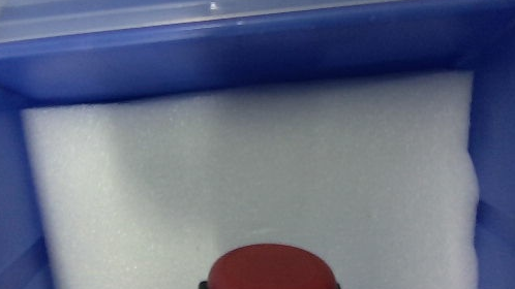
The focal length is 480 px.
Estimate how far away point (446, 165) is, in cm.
18.5
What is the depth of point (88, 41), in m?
0.144
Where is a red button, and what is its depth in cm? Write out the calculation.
Position in the image: (271, 281)
Opposite edges: (207, 284), (336, 284)
Apparent span = 336 - 207 = 129 px
Physical span ≈ 3.8 cm
Distance = focal length · physical span / apparent span = 480 · 3.8 / 129 = 14.1 cm
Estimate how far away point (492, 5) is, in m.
0.140
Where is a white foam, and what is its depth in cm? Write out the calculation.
Position in the image: (246, 167)
Opposite edges: (48, 253), (474, 216)
Apparent span = √((474 - 48)² + (253 - 216)²) = 428 px
Physical span ≈ 17.0 cm
Distance = focal length · physical span / apparent span = 480 · 17.0 / 428 = 19.1 cm
